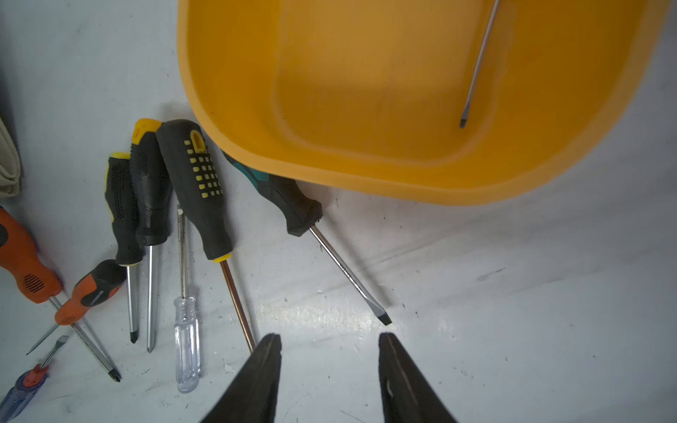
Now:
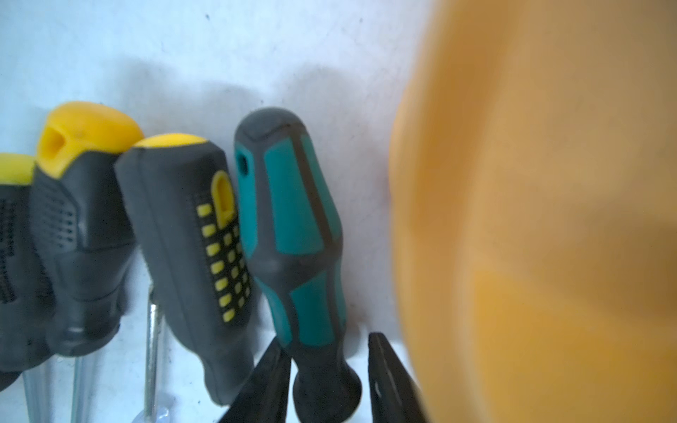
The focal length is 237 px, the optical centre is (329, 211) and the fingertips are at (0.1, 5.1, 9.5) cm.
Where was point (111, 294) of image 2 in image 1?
[162, 210]
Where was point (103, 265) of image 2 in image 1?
[156, 187]
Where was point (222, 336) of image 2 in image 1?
[203, 206]
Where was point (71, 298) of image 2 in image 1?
[145, 208]
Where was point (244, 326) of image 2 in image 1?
[218, 207]
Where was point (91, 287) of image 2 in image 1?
[153, 201]
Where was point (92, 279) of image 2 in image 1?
[153, 195]
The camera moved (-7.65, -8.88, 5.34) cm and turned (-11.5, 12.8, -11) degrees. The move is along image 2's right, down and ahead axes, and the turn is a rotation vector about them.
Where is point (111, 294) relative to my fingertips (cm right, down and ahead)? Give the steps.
Match in image 1: (162, 210)
Lens distortion: small
Without the rotation = (162, 210) rotated by (11.5, -12.8, 11) degrees = (66, 109)
Parallax in y = 109 − 294 = -185 px
Pixels from centre = 109 − 211 = -102 px
Depth = (focal length × move down − pixels from centre × move ahead) ÷ parallax = (237 × (-8.88) − (-102) × 5.34) ÷ (-185) = (-2104.56 − (-544.68)) ÷ (-185) = -1559.88 ÷ (-185) = 8.4 cm
Right of the camera ≈ -7.8 cm
Down from the camera ≈ 2.7 cm
Offset = (right, down, depth) − fingertips = (-7.8, 2.7, 8.4) − (0.1, 5.1, 9.5) = (-7.9, -2.4, -1.1) cm
Between the fingers? no
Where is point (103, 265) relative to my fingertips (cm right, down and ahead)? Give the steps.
Match in image 1: (156, 187)
Lens distortion: small
Without the rotation = (156, 187) rotated by (11.5, -12.8, 11) degrees = (57, 76)
Parallax in y = 76 − 265 = -189 px
Pixels from centre = 76 − 211 = -135 px
Depth = (focal length × move down − pixels from centre × move ahead) ÷ parallax = (237 × (-8.88) − (-135) × 5.34) ÷ (-189) = (-2104.56 − (-720.9)) ÷ (-189) = -1383.66 ÷ (-189) = 7.3 cm
Right of the camera = (x − centre x) × depth ÷ focal length = (103 − 329) × 7.3 ÷ 237 = -7.0 cm
Down from the camera = (y − centre y) × depth ÷ focal length = (265 − 211) × 7.3 ÷ 237 = 1.7 cm
Offset = (right, down, depth) − fingertips = (-7.0, 1.7, 7.3) − (0.1, 5.1, 9.5) = (-7.1, -3.4, -2.2) cm
Between the fingers? no
